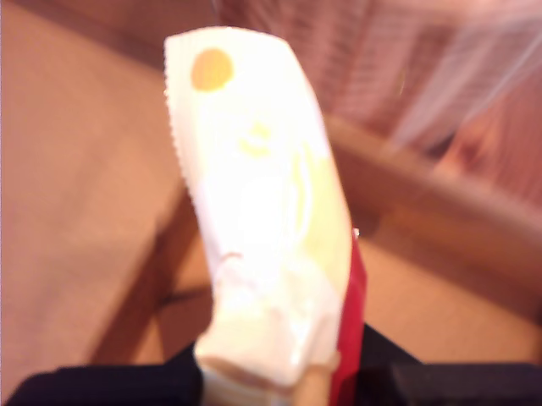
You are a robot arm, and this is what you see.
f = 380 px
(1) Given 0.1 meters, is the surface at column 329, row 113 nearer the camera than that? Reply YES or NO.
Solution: NO.
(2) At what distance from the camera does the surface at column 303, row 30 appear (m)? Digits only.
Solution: 0.231
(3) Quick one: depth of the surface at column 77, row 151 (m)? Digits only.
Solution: 0.198
